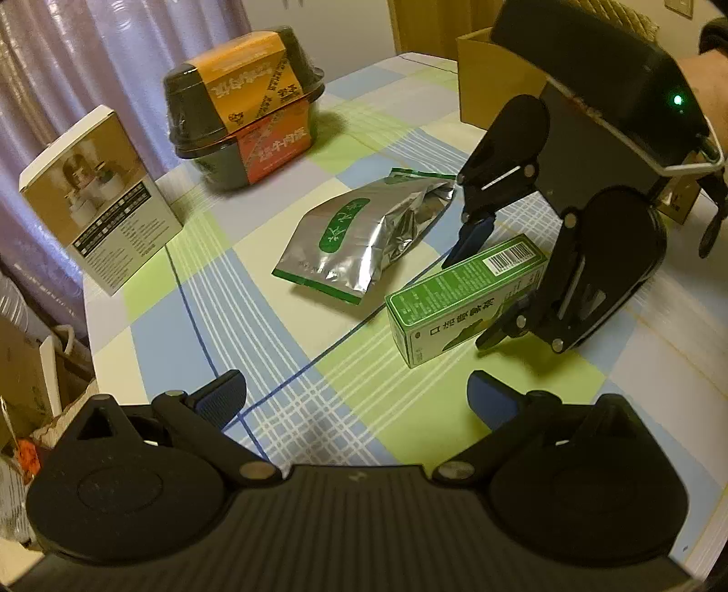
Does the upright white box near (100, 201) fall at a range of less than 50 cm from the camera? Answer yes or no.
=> Yes
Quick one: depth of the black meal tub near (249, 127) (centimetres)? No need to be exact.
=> Around 33 cm
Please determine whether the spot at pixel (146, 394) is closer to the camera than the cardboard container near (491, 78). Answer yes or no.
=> Yes
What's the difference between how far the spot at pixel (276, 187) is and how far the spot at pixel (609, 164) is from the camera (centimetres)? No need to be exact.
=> Around 28 cm
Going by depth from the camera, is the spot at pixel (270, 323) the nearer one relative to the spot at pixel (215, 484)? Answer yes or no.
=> No
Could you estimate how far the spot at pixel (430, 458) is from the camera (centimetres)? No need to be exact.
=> Around 20 cm
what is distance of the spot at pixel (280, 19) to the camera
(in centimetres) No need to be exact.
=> Around 83 cm
